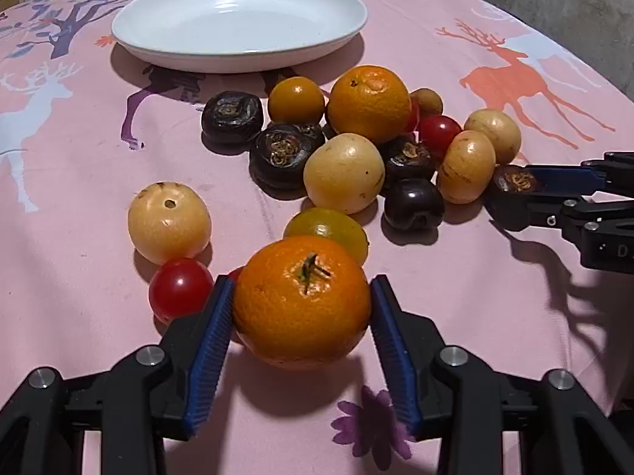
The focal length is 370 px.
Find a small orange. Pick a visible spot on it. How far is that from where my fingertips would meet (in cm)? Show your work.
Where the fingertips would meet: at (300, 291), depth ~ 13.1 cm
Small orange: at (302, 300), depth ~ 10.2 cm
Forward = object depth - fingertip depth = 10.2 - 13.1 = -2.9 cm
Right of the fingertips ~ 0.1 cm
Down from the fingertips ~ -0.5 cm
Distance = sqrt(forward**2 + right**2 + down**2) = sqrt((-2.9)**2 + 0.1**2 + (-0.5)**2) = 2.9 cm
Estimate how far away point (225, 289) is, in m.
0.111
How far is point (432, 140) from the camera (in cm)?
22.5
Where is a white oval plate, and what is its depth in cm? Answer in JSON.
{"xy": [240, 22], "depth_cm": 37.0}
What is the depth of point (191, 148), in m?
0.234
